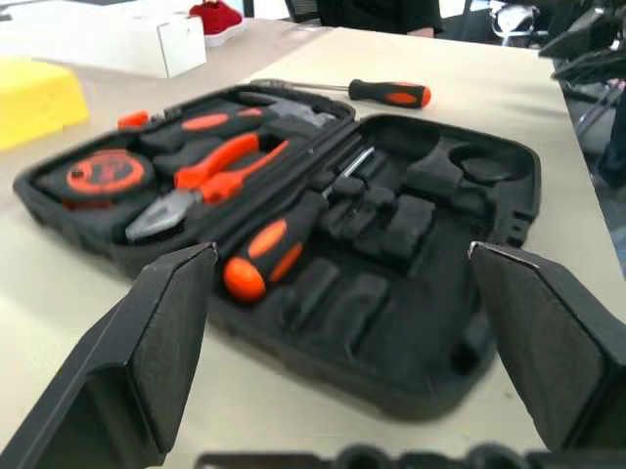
- How much distance separates the camera from the black-and-orange screwdriver at (274, 248) in m? Number only.
= 0.199
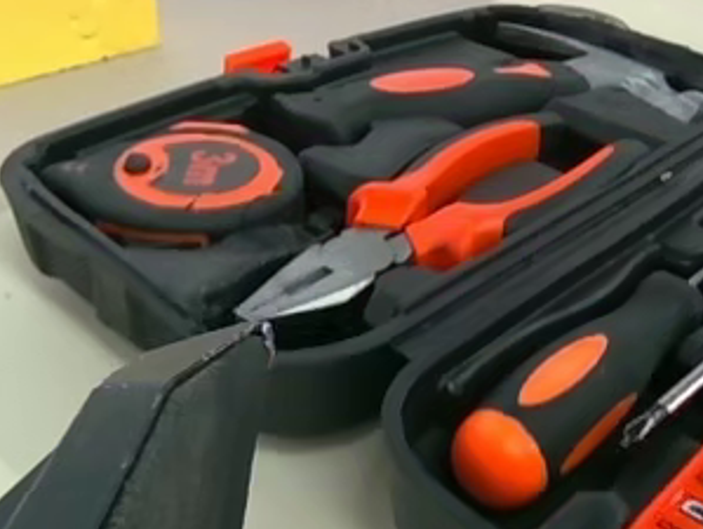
- How much distance separates the camera from pixel (546, 490) in m? Number only.
= 0.191
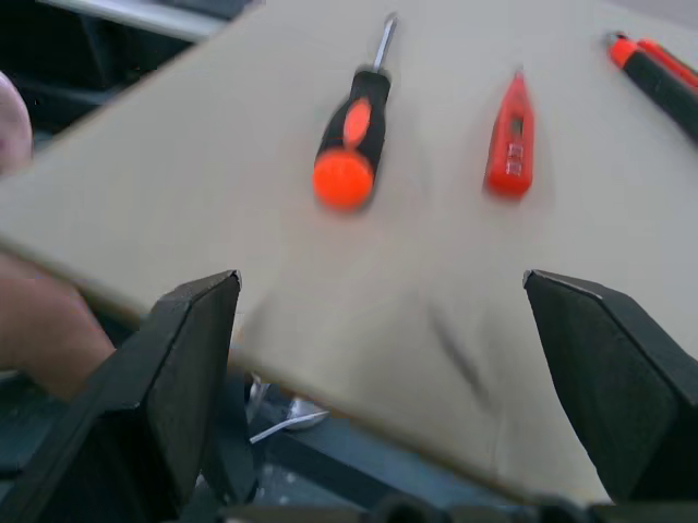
- How much distance separates the camera from the tester screwdriver at (512, 143) in m? Number only.
= 0.191
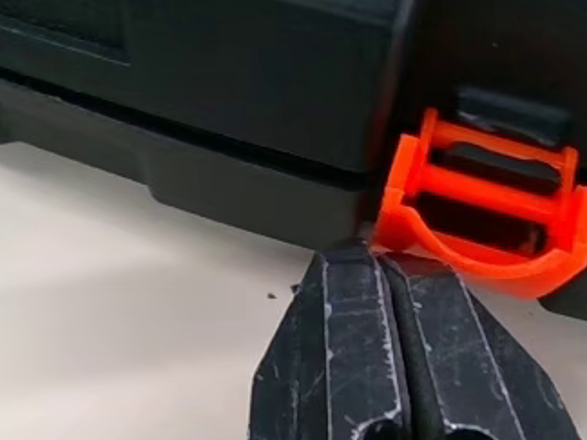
- How much distance separates the camera from the small orange latch at (488, 201) in m? Number only.
= 0.098
